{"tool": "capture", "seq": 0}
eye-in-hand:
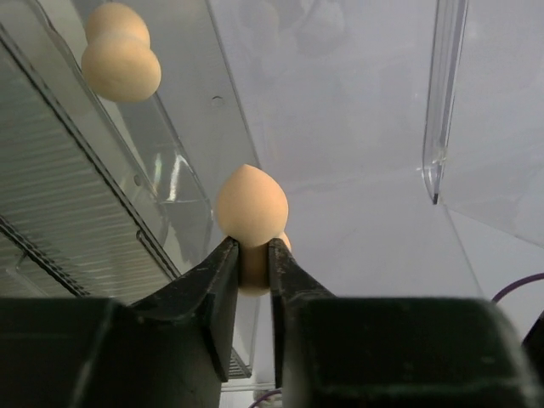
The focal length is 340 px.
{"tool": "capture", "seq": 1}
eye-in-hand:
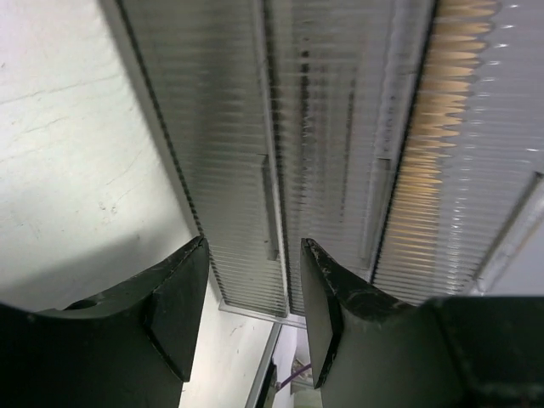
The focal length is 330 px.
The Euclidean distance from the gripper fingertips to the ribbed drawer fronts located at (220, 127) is 5.3 centimeters.
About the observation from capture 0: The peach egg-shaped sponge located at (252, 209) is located 2.3 centimeters from the end effector's fingertips.
